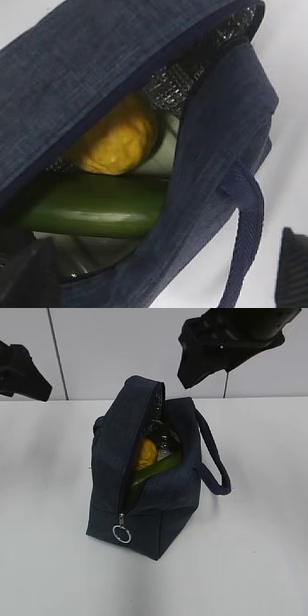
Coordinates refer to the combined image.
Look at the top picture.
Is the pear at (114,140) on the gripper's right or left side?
left
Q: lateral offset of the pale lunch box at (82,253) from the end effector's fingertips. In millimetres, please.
left 54
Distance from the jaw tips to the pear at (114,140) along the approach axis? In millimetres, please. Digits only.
155
